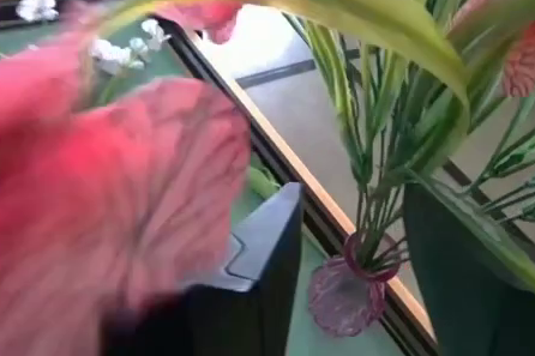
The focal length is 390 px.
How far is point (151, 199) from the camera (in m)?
0.07
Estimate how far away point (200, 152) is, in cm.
7.3
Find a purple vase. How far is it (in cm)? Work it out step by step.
Location: (347, 290)
Edges: (319, 267), (381, 313)
Size in pixels = √((381 - 319)² + (313 - 267)²) = 77 px
True size ≈ 5.4 cm
Depth = focal length × true size / size in pixels = 390 × 5.4 / 77 = 27.4 cm
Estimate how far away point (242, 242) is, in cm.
7.0
